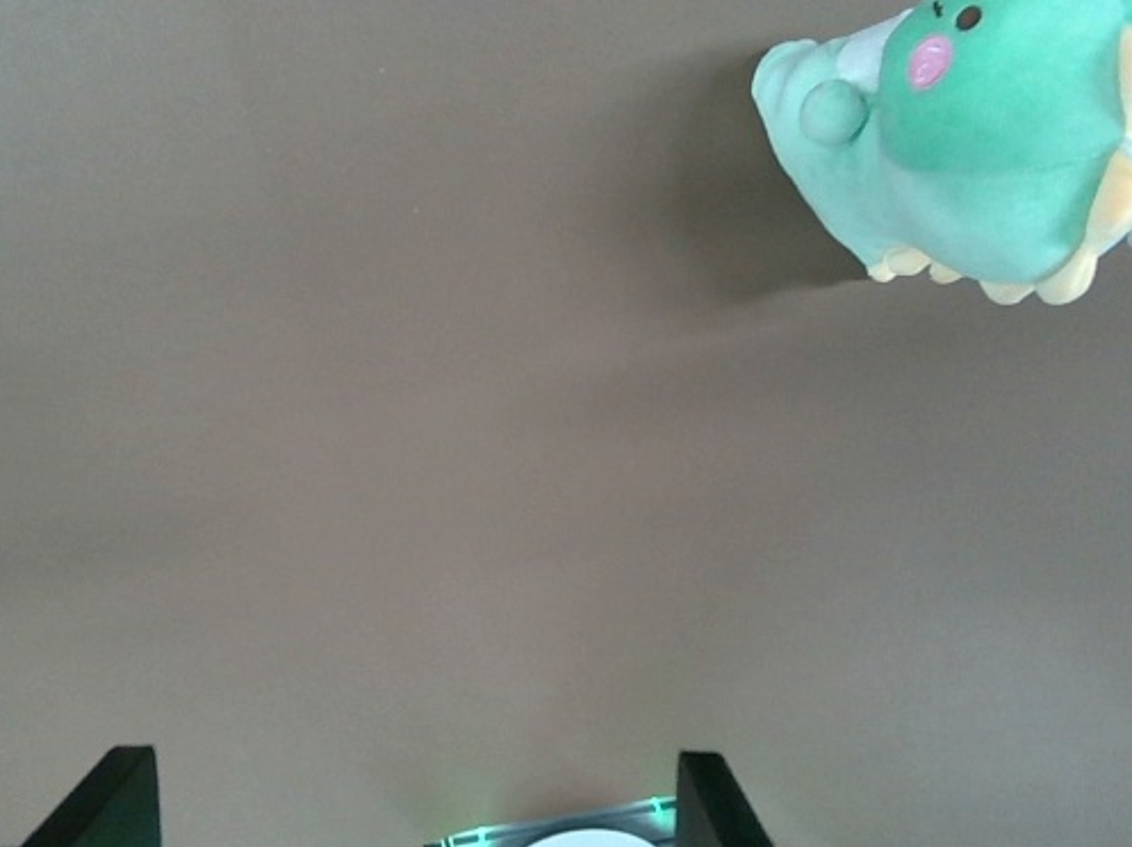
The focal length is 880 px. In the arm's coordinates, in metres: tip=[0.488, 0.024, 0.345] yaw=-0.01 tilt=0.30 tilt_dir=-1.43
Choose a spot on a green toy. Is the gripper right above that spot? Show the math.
Green toy: at (1003, 130)
Spot straight below the gripper: (426, 307)
Offset right in the picture ≈ 0.201 m
Offset up in the picture ≈ 0.100 m
Picture right, in the arm's axes = (cos(yaw), sin(yaw)) = (cos(-0.01), sin(-0.01)) = (1.000, -0.010)
Picture up, in the arm's axes = (-sin(yaw), cos(yaw)) = (0.010, 1.000)
Move = offset right × picture right + offset up × picture up = 0.201 × (1.000, -0.010) + 0.100 × (0.010, 1.000) = (0.202, 0.098) m
Target = tip + move = (0.488, 0.024) + (0.202, 0.098) = (0.690, 0.122) m
Distance to move = √(0.202² + 0.098²) = 0.225 m
Lined up (within 0.02 m)? 0.225 ≥ 0.02, so no
